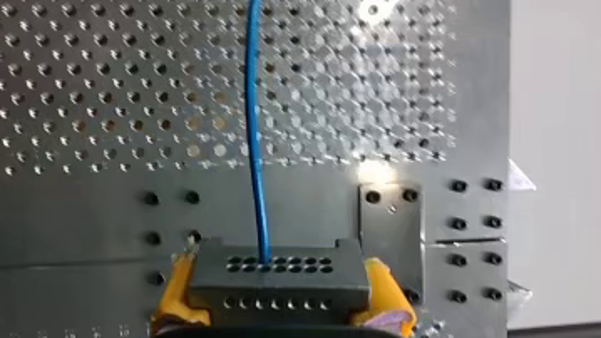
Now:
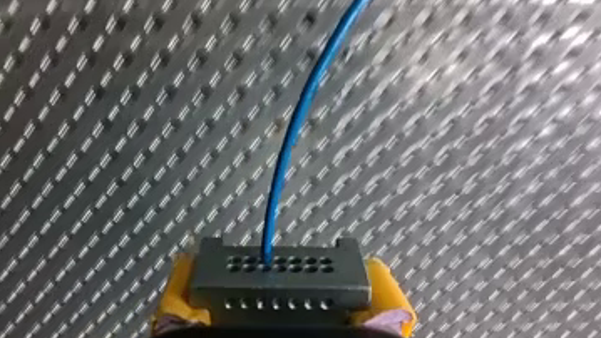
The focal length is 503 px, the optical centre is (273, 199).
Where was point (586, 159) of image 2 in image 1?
out of view
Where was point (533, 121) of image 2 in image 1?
out of view
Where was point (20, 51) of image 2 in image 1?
out of view
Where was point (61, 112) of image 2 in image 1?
out of view
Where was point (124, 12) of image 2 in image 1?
out of view
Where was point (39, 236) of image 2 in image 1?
out of view
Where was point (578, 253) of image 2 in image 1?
out of view
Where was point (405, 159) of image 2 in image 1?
out of view
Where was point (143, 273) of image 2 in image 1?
out of view
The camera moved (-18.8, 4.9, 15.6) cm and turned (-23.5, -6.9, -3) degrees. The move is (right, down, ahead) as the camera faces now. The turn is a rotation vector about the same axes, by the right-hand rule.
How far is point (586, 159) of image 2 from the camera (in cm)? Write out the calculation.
In image 1: out of view, so can't triangulate
Estimated depth ≈ 30.2 cm
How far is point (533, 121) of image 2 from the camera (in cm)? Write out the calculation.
In image 1: out of view, so can't triangulate
Estimated depth ≈ 29.0 cm
